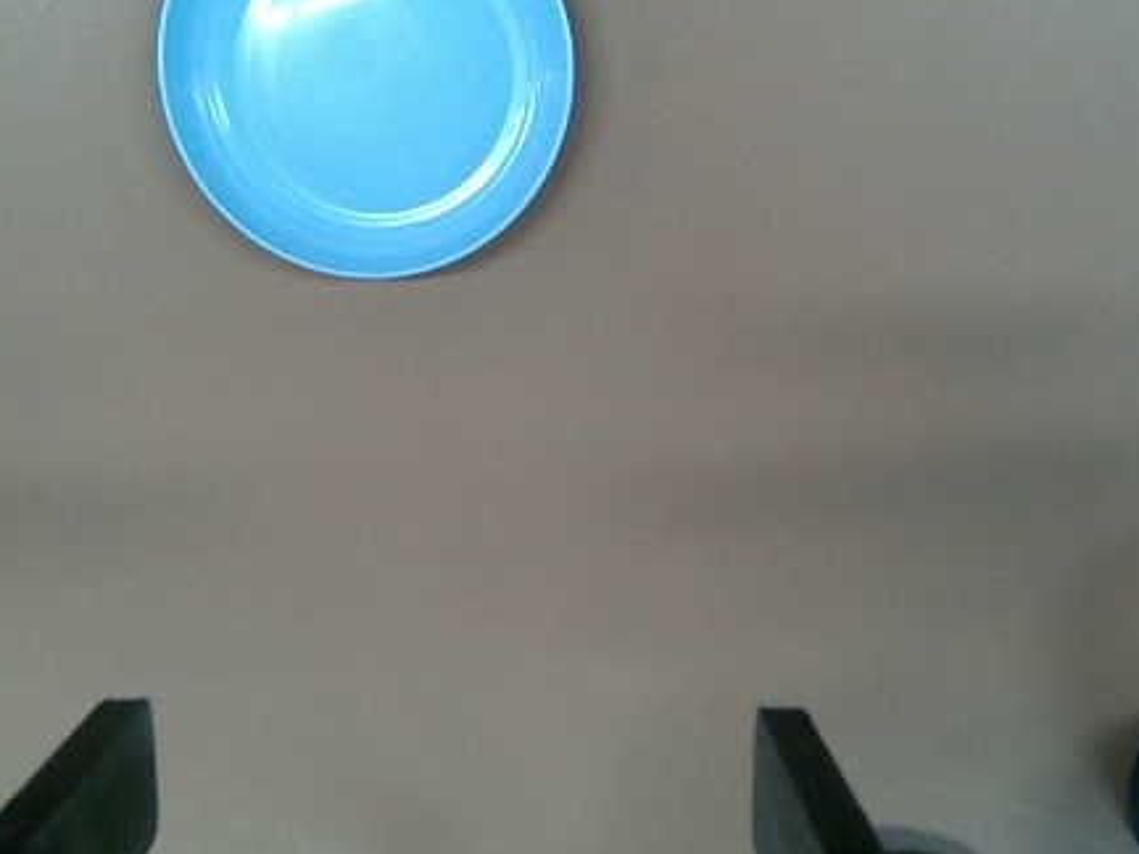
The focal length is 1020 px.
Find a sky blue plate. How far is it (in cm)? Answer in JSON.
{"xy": [367, 61], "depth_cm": 49.9}
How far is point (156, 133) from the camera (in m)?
0.516
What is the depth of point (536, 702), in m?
0.592
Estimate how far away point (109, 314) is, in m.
0.539
